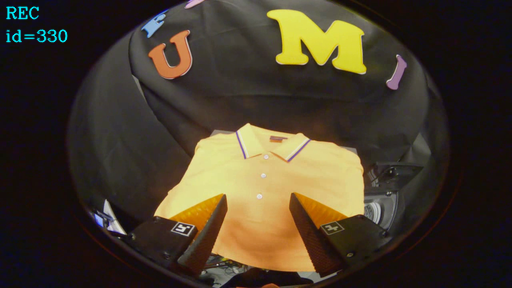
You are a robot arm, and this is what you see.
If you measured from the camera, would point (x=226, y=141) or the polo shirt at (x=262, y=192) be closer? the polo shirt at (x=262, y=192)
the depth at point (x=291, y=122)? 25.4 inches
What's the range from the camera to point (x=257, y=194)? 7.5 inches
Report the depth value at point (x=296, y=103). 21.1 inches
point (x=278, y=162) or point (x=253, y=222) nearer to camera point (x=253, y=222)
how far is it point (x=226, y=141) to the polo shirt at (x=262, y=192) 5.9 inches
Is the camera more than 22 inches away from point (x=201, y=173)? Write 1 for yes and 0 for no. 0
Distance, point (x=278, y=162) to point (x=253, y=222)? 4.9 inches
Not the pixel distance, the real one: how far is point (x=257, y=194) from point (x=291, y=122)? 21.1 inches
